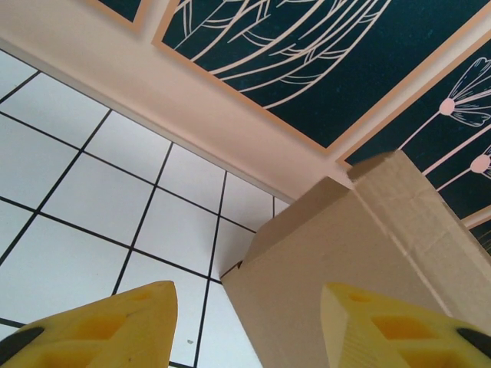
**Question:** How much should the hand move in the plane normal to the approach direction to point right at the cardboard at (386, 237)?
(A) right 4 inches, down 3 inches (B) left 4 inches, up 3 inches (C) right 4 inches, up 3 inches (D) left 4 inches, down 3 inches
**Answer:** A

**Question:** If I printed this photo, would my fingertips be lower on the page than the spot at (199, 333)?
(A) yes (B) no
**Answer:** B

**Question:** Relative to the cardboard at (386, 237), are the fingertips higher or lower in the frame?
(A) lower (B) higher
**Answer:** A

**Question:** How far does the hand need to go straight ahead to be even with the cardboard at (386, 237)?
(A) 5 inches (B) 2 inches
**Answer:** A

